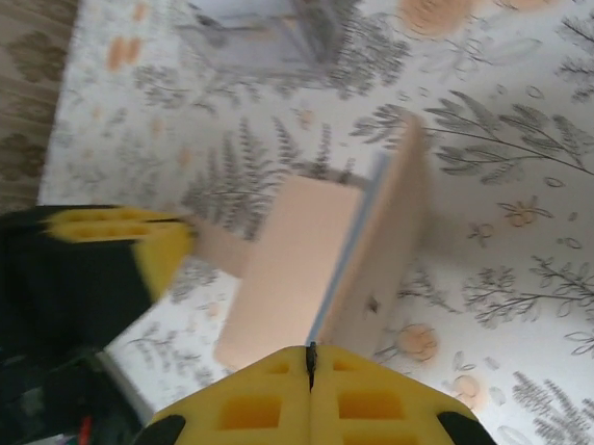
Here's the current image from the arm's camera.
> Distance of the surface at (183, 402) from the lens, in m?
The depth is 0.067 m.
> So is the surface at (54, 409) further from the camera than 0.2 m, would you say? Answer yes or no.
Yes
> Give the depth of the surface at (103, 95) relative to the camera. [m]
I'd say 0.436 m.
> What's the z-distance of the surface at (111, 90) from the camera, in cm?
That's 42.3 cm.
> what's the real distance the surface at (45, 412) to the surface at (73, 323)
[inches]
Somewhere around 9.1 in.
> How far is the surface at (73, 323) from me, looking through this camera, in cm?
Somewhere near 18.2 cm.
